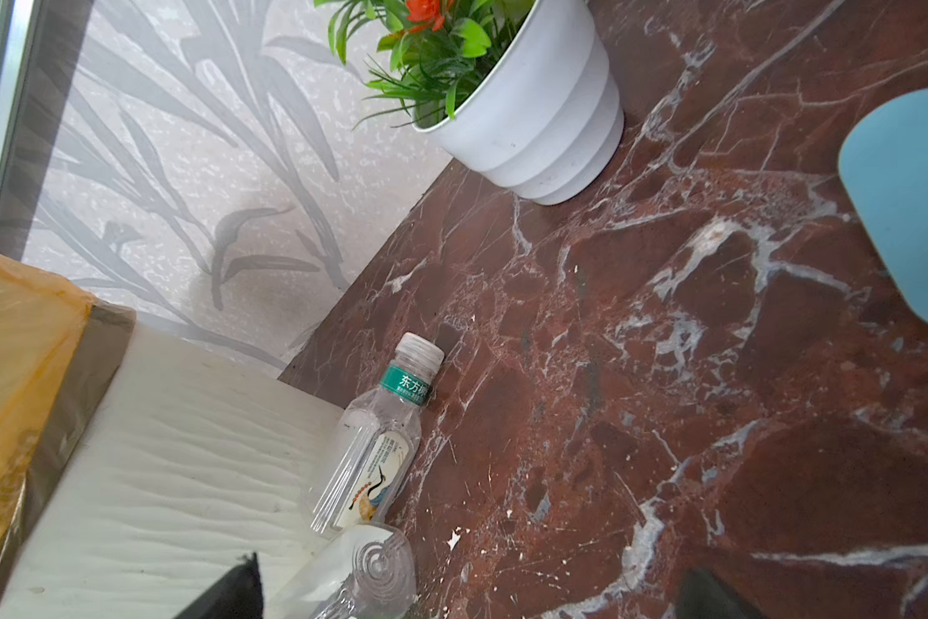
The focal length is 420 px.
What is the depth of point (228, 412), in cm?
34.0
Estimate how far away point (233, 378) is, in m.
0.37
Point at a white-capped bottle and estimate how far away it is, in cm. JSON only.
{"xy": [356, 480], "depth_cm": 31.9}
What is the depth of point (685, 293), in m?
0.23
